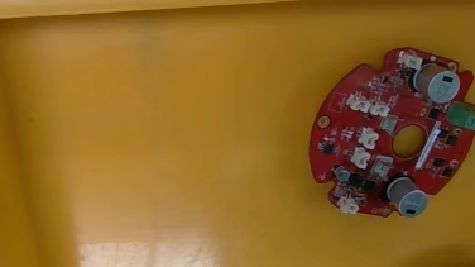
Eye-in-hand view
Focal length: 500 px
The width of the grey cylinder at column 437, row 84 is 2.0 cm.
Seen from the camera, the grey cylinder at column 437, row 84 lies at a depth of 22.8 cm.
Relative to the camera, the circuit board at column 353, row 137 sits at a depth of 24.9 cm.
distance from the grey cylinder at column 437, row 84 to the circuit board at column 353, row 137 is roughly 4.7 cm
